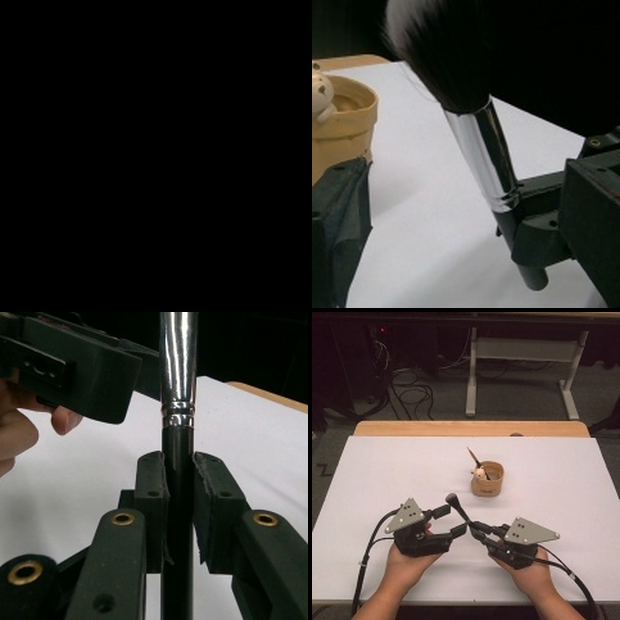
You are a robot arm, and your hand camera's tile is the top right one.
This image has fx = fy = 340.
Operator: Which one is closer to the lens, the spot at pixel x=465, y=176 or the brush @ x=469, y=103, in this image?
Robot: the brush @ x=469, y=103
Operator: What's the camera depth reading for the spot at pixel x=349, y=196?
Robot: 7.8 centimeters
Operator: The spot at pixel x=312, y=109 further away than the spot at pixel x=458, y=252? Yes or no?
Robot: no
